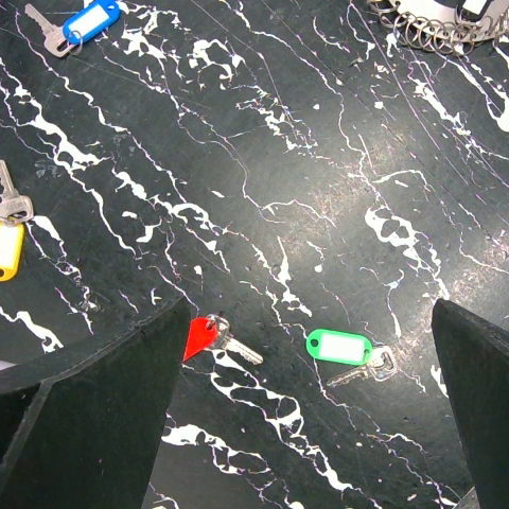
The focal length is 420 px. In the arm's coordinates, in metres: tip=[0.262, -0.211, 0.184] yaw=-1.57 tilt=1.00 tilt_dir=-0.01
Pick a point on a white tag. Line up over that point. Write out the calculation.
White tag: pixel (95, 16)
Spot straight below the gripper: (307, 310)
Offset right in the image ≈ -0.170 m
Offset up in the image ≈ 0.229 m
Image right, in the arm's axes = (cos(yaw), sin(yaw)) = (cos(-1.57), sin(-1.57)) = (0.001, -1.000)
Image up, in the arm's axes = (-sin(yaw), cos(yaw)) = (1.000, 0.001)
Move = offset right × image right + offset up × image up = -0.170 × (0.001, -1.000) + 0.229 × (1.000, 0.001) = (0.229, 0.170) m
Goal = tip + move = (0.262, -0.211) + (0.229, 0.170) = (0.491, -0.041) m
Length of the move = √(0.229² + 0.170²) = 0.285 m
Lined up to begin with (within 0.02 m)? 0.285 ≥ 0.02, so no
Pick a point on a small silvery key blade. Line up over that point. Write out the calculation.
Small silvery key blade: pixel (16, 207)
Spot straight below the gripper: (307, 310)
Offset right in the image ≈ -0.224 m
Offset up in the image ≈ 0.076 m
Image right, in the arm's axes = (cos(yaw), sin(yaw)) = (cos(-1.57), sin(-1.57)) = (0.001, -1.000)
Image up, in the arm's axes = (-sin(yaw), cos(yaw)) = (1.000, 0.001)
Move = offset right × image right + offset up × image up = -0.224 × (0.001, -1.000) + 0.076 × (1.000, 0.001) = (0.076, 0.224) m
Goal = tip + move = (0.262, -0.211) + (0.076, 0.224) = (0.338, 0.013) m
Length of the move = √(0.076² + 0.224²) = 0.237 m
Lined up to begin with (within 0.02 m)? 0.237 ≥ 0.02, so no
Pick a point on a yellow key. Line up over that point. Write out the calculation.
Yellow key: pixel (3, 253)
Spot straight below the gripper: (307, 310)
Offset right in the image ≈ -0.230 m
Offset up in the image ≈ 0.040 m
Image right, in the arm's axes = (cos(yaw), sin(yaw)) = (cos(-1.57), sin(-1.57)) = (0.001, -1.000)
Image up, in the arm's axes = (-sin(yaw), cos(yaw)) = (1.000, 0.001)
Move = offset right × image right + offset up × image up = -0.230 × (0.001, -1.000) + 0.040 × (1.000, 0.001) = (0.040, 0.230) m
Goal = tip + move = (0.262, -0.211) + (0.040, 0.230) = (0.302, 0.019) m
Length of the move = √(0.040² + 0.230²) = 0.233 m
Lined up to begin with (within 0.02 m)? 0.233 ≥ 0.02, so no
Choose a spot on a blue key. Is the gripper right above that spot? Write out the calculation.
Blue key: pixel (80, 31)
Spot straight below the gripper: (307, 310)
Offset right in the image ≈ -0.182 m
Offset up in the image ≈ 0.216 m
Image right, in the arm's axes = (cos(yaw), sin(yaw)) = (cos(-1.57), sin(-1.57)) = (0.001, -1.000)
Image up, in the arm's axes = (-sin(yaw), cos(yaw)) = (1.000, 0.001)
Move = offset right × image right + offset up × image up = -0.182 × (0.001, -1.000) + 0.216 × (1.000, 0.001) = (0.216, 0.182) m
Goal = tip + move = (0.262, -0.211) + (0.216, 0.182) = (0.478, -0.029) m
Length of the move = √(0.216² + 0.182²) = 0.282 m
Lined up (within 0.02 m)? 0.282 ≥ 0.02, so no
